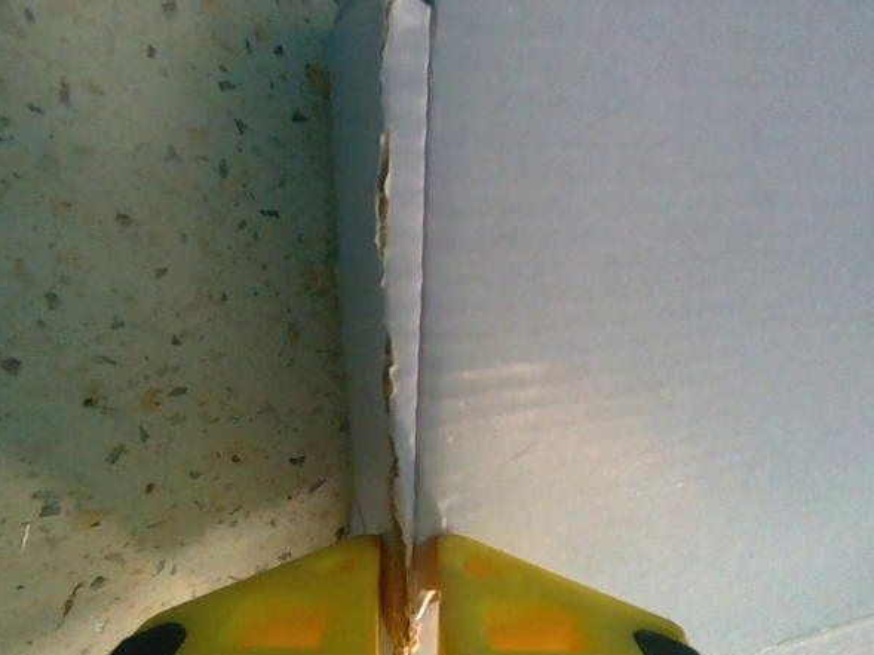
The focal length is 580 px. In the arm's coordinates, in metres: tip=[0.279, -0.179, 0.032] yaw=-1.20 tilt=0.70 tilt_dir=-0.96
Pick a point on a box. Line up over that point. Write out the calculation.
Box: at (604, 201)
Spot straight below the gripper: (341, 515)
Error right in the image ≈ 0.038 m
Error up in the image ≈ 0.056 m
Image right, in the arm's axes = (cos(yaw), sin(yaw)) = (cos(-1.20), sin(-1.20)) = (0.362, -0.932)
Image up, in the arm's axes = (-sin(yaw), cos(yaw)) = (0.932, 0.362)
Move = error right · image right + error up · image up = 0.038 · (0.362, -0.932) + 0.056 · (0.932, 0.362) = (0.066, -0.015) m
Goal = tip + move = (0.279, -0.179) + (0.066, -0.015) = (0.345, -0.194) m
Length of the move = √(0.066² + (-0.015)²) = 0.068 m
Lined up already (within 0.02 m)? 0.068 ≥ 0.02, so no
